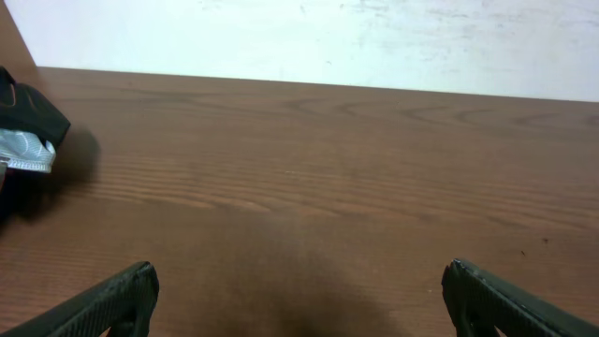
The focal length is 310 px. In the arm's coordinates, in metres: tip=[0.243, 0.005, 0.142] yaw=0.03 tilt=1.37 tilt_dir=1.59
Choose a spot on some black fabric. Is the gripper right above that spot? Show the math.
Black fabric: pixel (30, 115)
Going straight down, the gripper lands: below the image
Error right in the image ≈ -0.253 m
Error up in the image ≈ 0.198 m
Image right, in the arm's axes = (cos(yaw), sin(yaw)) = (cos(0.03), sin(0.03)) = (1.000, 0.030)
Image up, in the arm's axes = (-sin(yaw), cos(yaw)) = (-0.030, 1.000)
Move = error right * image right + error up * image up = -0.253 * (1.000, 0.030) + 0.198 * (-0.030, 1.000) = (-0.259, 0.190) m
New position = tip + move = (0.243, 0.005) + (-0.259, 0.190) = (-0.016, 0.195) m
Distance to move = sqrt((-0.259)^2 + 0.190^2) = 0.321 m
Lined up (within 0.02 m)? 0.321 >= 0.02, so no
